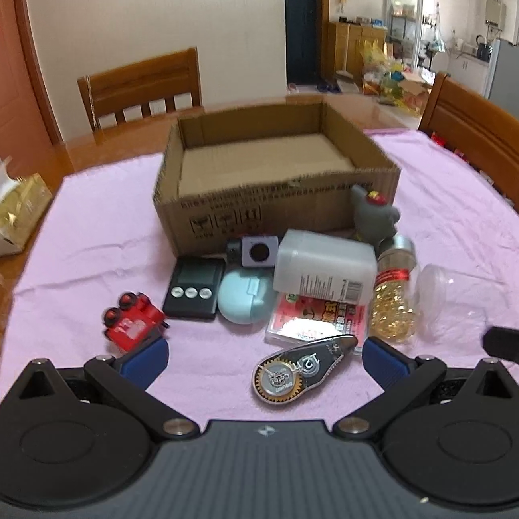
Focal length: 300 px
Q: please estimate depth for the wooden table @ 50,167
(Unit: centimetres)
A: It's roughly 50.7 cm from the lens.
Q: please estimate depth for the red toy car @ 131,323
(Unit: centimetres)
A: It's roughly 23.1 cm from the lens.
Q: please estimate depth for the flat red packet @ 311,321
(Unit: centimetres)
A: It's roughly 24.8 cm from the lens.
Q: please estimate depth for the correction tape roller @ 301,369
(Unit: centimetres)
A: It's roughly 21.6 cm from the lens.
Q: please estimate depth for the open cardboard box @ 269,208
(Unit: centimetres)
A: It's roughly 28.4 cm from the lens.
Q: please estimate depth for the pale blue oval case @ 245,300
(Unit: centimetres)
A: It's roughly 25.1 cm from the lens.
